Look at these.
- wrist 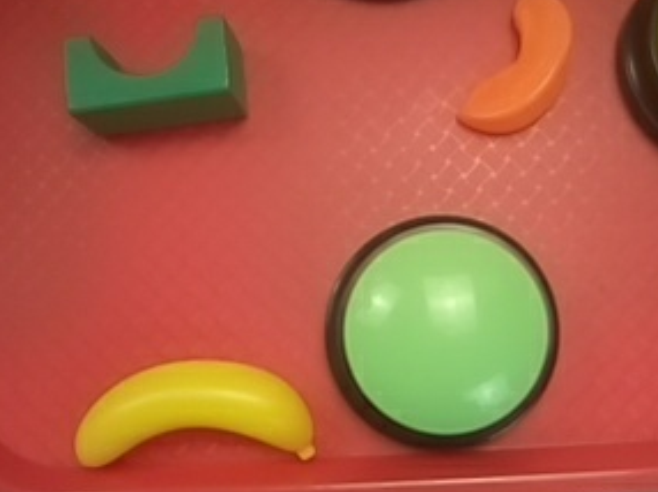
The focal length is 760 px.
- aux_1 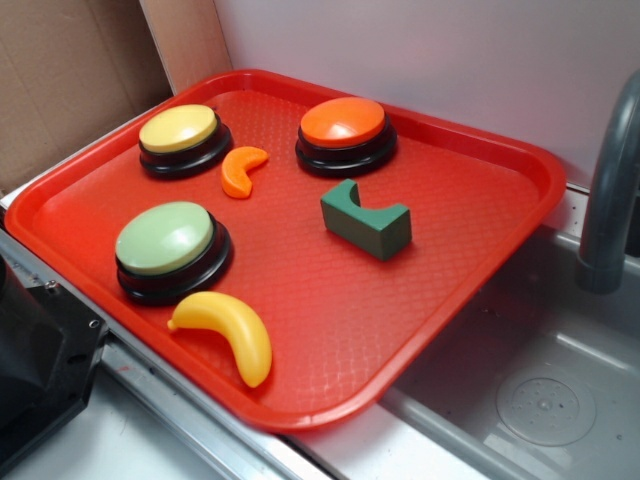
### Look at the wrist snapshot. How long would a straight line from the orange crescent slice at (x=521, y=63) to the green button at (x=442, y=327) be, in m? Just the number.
0.108

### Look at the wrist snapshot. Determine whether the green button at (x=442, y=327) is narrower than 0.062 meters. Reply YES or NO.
NO

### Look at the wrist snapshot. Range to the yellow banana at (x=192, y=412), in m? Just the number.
0.266

